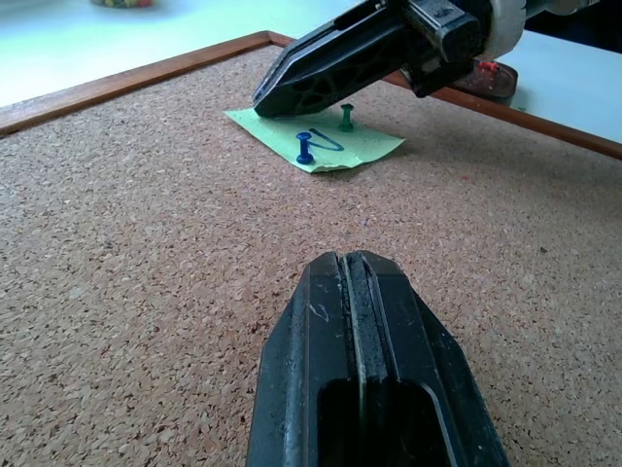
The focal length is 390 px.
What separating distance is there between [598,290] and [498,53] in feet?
0.346

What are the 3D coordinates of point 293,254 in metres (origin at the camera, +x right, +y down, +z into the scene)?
(-0.006, 0.006, 0.127)

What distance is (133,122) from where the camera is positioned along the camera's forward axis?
177 mm

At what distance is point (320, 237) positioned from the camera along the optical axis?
0.135 m

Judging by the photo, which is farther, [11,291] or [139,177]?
[139,177]

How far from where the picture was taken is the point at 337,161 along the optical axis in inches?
6.81

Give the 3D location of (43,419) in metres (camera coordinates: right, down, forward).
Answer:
(-0.058, 0.040, 0.082)

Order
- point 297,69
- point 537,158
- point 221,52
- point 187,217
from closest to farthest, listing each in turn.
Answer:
point 187,217, point 297,69, point 537,158, point 221,52

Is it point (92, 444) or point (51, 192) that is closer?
point (92, 444)

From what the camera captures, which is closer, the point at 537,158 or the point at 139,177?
the point at 139,177

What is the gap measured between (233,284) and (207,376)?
0.029 m

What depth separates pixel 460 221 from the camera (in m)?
0.153

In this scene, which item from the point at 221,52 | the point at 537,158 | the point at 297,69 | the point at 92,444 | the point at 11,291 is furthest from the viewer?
the point at 221,52

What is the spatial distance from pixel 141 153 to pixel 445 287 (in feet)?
0.428

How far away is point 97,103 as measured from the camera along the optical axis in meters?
0.186

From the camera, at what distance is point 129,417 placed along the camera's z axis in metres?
0.084

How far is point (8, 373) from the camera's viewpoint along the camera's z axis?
8.8 cm

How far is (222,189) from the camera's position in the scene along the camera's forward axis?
148 millimetres

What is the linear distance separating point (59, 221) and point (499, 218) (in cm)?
16.3

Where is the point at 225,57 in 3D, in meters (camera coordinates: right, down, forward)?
(-0.057, -0.118, 0.252)

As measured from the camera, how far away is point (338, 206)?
15.0 centimetres

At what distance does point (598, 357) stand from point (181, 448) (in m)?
0.117

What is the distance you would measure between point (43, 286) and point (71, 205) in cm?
3.6
